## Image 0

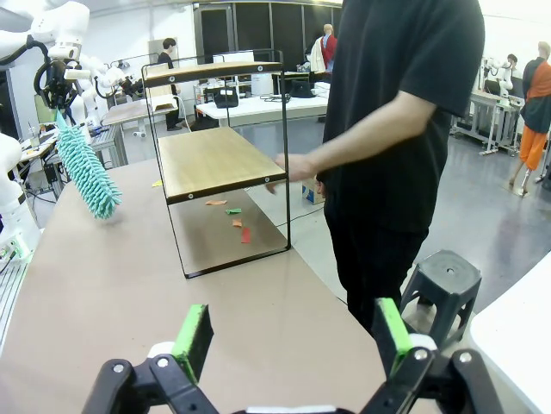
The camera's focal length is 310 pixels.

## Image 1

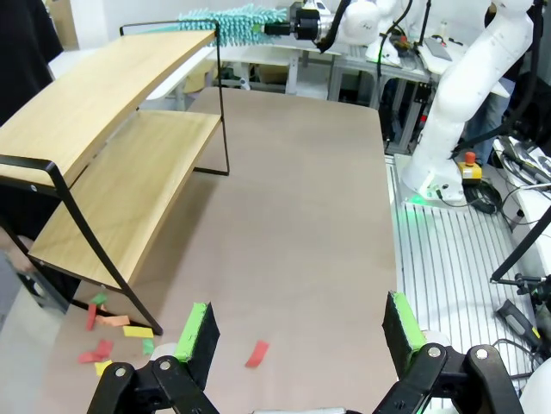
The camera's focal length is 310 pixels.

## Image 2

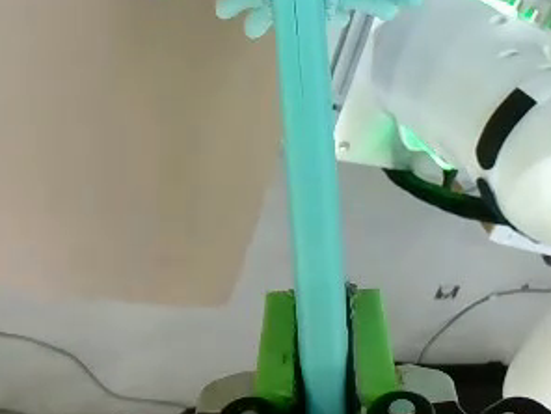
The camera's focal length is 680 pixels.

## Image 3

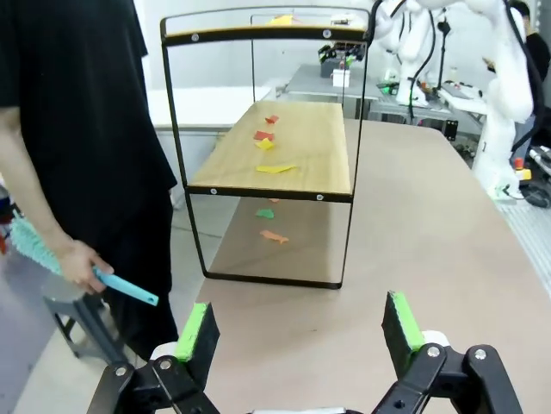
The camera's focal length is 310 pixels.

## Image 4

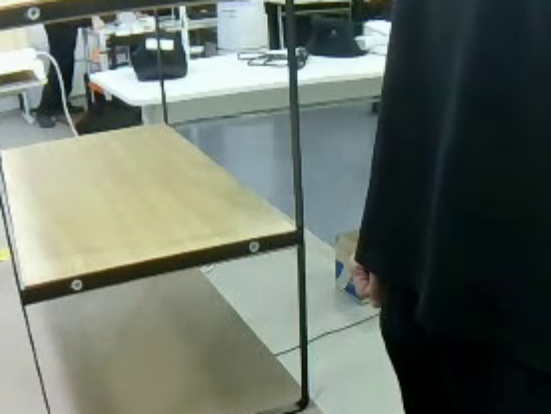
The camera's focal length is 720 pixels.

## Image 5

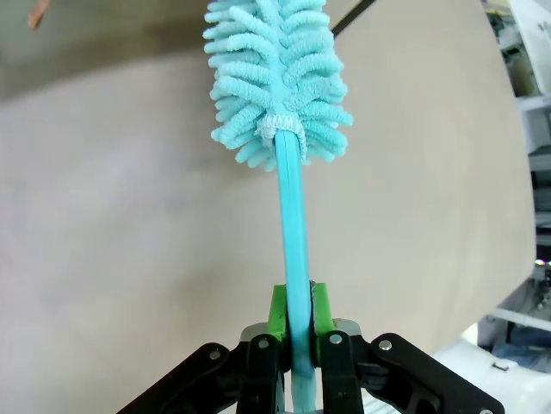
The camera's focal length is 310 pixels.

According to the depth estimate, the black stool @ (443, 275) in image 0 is 108.1 centimeters from the camera.
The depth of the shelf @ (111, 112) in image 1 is 28.5 centimeters.
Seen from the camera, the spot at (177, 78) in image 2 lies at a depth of 41.0 centimeters.
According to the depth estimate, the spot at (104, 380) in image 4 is 63.9 centimeters from the camera.
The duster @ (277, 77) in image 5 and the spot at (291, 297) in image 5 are 9.0 centimeters apart.
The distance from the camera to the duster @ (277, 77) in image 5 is 12.4 centimeters.
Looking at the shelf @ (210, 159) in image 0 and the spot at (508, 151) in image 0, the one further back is the spot at (508, 151) in image 0.
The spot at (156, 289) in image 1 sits 52.3 centimeters from the camera.
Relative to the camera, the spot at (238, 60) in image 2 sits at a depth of 41.1 centimeters.
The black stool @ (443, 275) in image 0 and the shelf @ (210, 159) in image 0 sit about 98.3 centimeters from each other.
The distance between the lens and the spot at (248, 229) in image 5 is 27.5 centimeters.
